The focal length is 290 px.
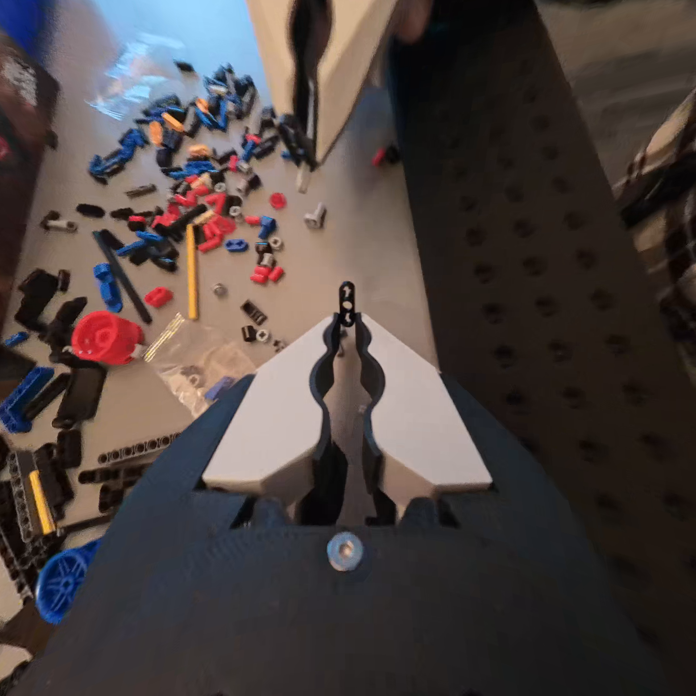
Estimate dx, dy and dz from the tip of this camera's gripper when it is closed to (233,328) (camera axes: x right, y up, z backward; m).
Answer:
(-0.073, -0.003, -0.033)

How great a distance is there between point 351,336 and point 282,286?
5.6cm

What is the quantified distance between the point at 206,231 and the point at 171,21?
0.807 ft

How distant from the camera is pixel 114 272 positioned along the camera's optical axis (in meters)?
0.207

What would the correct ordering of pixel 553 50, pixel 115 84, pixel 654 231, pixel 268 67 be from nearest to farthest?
pixel 268 67, pixel 654 231, pixel 553 50, pixel 115 84

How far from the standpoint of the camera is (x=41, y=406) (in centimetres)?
19.1

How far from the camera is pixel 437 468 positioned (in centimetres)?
6.6

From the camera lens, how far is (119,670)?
0.038 metres

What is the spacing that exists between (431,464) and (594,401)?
10.3cm

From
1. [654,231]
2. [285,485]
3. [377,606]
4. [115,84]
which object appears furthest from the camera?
[115,84]

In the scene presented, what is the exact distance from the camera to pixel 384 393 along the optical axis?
0.087m

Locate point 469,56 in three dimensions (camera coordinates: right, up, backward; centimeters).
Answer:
(7.6, 18.3, -18.3)

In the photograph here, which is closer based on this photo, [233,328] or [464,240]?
[464,240]

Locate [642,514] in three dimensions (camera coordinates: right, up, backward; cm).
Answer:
(11.3, -6.4, -11.2)

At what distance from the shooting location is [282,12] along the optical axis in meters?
0.102

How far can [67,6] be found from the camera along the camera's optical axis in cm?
30.9

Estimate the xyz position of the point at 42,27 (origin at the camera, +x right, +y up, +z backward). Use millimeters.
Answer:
(-322, 337, -307)

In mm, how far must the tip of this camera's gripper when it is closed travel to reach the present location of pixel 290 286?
55

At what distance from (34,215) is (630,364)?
16.21 inches

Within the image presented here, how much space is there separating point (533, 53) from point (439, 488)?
0.253m

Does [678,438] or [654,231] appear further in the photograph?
[654,231]

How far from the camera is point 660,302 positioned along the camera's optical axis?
0.141 m

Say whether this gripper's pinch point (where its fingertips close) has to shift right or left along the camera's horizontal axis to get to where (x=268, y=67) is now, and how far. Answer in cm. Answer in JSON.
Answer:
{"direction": "left", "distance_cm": 3.0}

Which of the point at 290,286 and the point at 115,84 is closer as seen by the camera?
the point at 290,286

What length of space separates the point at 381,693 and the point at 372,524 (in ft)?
0.387

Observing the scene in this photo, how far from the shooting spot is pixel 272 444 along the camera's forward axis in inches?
2.83

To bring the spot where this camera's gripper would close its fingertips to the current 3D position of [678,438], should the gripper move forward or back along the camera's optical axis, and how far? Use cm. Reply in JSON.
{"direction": "back", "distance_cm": 3.6}
